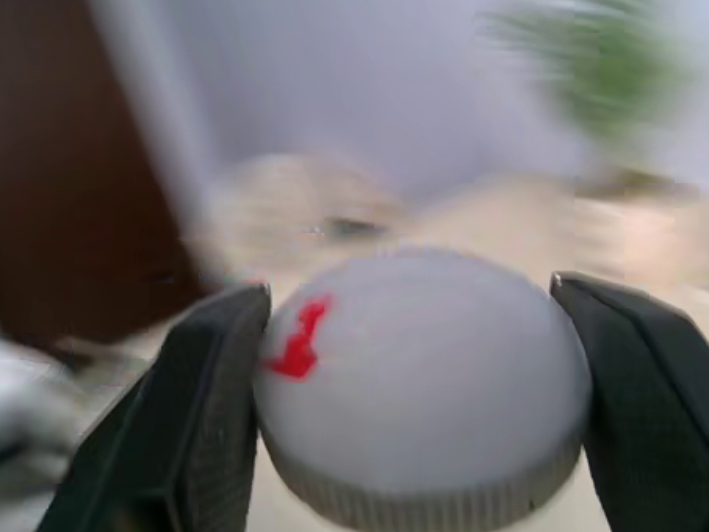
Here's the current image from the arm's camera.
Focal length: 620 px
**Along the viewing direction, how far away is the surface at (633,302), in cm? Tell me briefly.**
8.0 cm from the camera.

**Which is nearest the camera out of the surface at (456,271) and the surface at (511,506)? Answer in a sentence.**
The surface at (511,506) is closer to the camera.

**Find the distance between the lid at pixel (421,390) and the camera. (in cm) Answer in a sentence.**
The camera is 8.1 cm from the lid at pixel (421,390).

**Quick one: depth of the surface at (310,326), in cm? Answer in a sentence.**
That's 9.2 cm.

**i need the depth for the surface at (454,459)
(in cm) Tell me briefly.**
Estimated at 7.5 cm.

